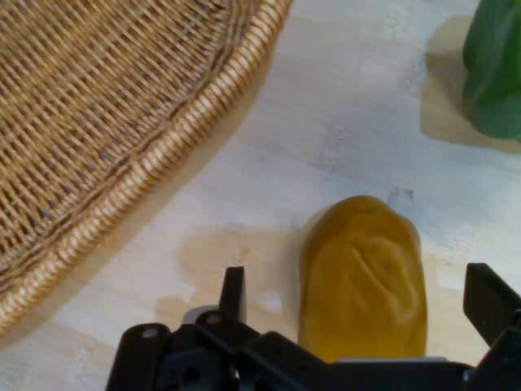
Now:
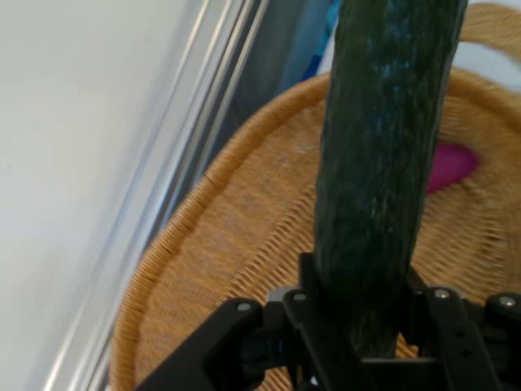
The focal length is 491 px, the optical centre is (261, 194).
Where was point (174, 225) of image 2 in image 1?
out of view
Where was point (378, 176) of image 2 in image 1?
out of view
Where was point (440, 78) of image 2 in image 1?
out of view
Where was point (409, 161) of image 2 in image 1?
out of view
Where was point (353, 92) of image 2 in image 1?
out of view
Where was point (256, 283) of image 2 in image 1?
out of view
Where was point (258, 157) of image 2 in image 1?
out of view
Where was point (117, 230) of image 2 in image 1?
out of view
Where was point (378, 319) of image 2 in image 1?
out of view
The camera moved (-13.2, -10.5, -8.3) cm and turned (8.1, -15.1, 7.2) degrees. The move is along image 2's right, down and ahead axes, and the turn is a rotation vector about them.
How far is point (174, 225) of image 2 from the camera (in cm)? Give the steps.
Same point in image 1: out of view, so can't triangulate
Depth ≈ 38.8 cm
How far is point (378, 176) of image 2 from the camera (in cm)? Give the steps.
Same point in image 1: out of view, so can't triangulate
Depth ≈ 13.7 cm
